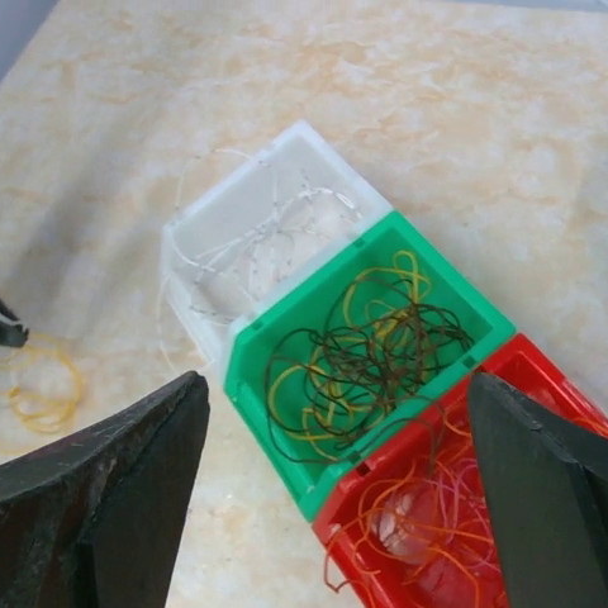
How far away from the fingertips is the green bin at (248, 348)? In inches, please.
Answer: 9.3in.
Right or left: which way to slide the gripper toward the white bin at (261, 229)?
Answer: Left, as far as I can tell.
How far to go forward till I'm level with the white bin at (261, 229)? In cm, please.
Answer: Approximately 27.6cm.
